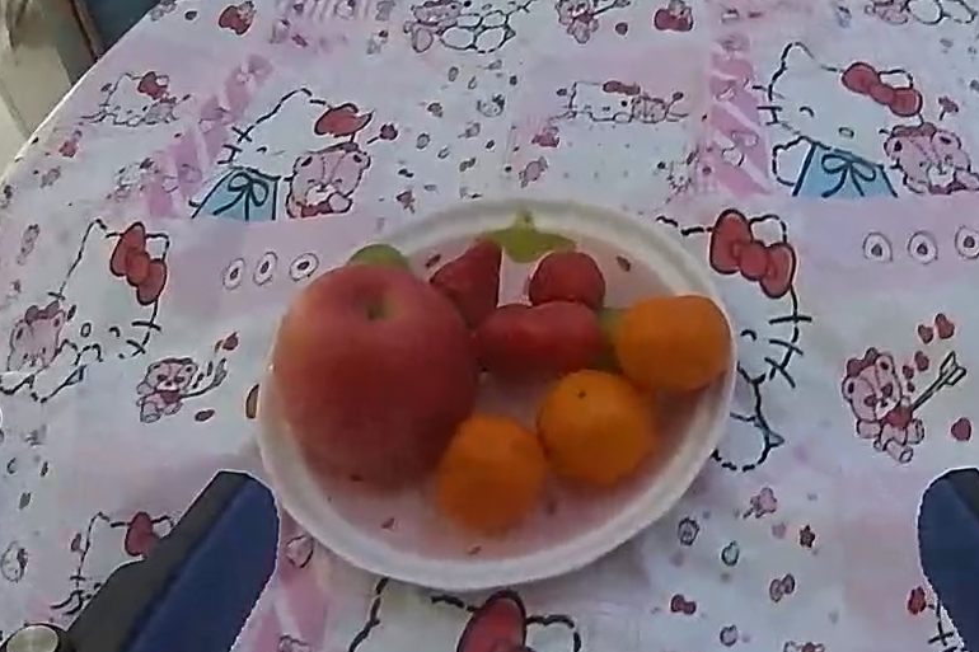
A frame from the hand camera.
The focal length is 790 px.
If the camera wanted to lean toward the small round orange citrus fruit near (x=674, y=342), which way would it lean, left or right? right
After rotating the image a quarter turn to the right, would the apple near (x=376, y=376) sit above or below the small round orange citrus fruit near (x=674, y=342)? above
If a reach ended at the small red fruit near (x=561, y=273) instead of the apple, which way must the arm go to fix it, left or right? left
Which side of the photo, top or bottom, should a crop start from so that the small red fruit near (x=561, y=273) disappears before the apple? top
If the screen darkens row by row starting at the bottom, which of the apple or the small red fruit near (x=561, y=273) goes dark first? the apple
